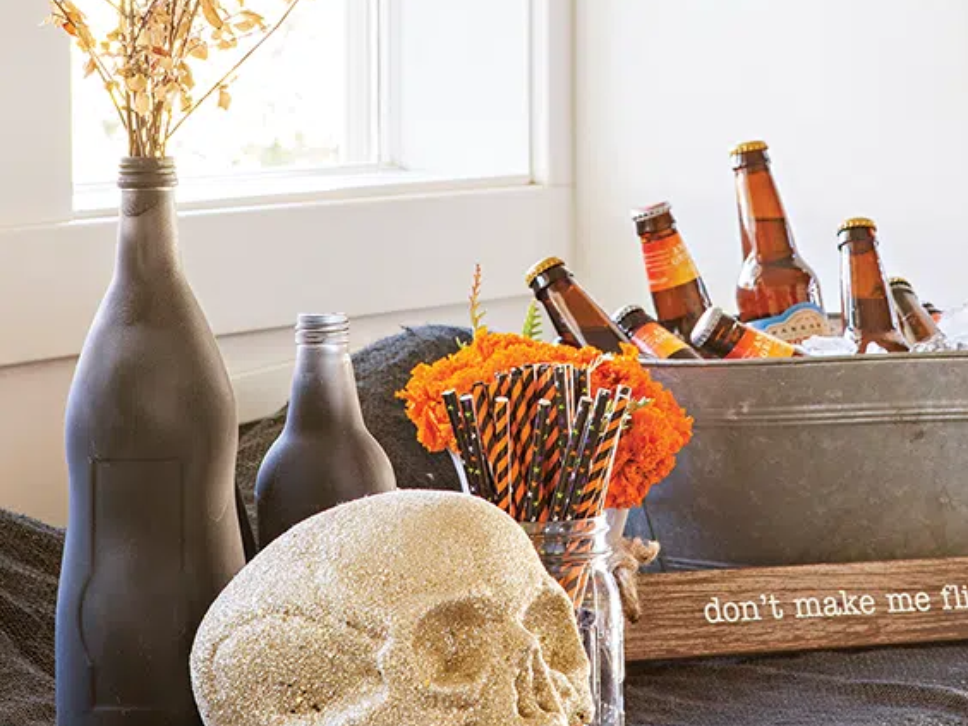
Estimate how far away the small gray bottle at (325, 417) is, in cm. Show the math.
Opposite edges: (304, 314), (304, 522)
Physical span ≈ 10.6 cm
Span in pixels = 522 - 314 = 208 px
Focal length ≈ 2180 px
Depth = focal length · physical span / span in pixels = 2180 · 10.6 / 208 = 111.1 cm
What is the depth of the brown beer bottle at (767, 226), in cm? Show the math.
Opposite edges: (741, 143), (787, 326)
Physical span ≈ 14.8 cm
Span in pixels = √((787 - 741)² + (326 - 143)²) = 189 px
Depth = focal length · physical span / span in pixels = 2180 · 14.8 / 189 = 170.7 cm
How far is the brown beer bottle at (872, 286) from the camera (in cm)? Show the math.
Opposite edges: (850, 218), (887, 353)
Physical span ≈ 10.1 cm
Span in pixels = √((887 - 850)² + (353 - 218)²) = 140 px
Depth = focal length · physical span / span in pixels = 2180 · 10.1 / 140 = 157.3 cm
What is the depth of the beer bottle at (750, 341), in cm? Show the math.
Opposite edges: (705, 310), (801, 356)
Physical span ≈ 7.3 cm
Span in pixels = √((801 - 705)² + (356 - 310)²) = 106 px
Depth = focal length · physical span / span in pixels = 2180 · 7.3 / 106 = 150.1 cm
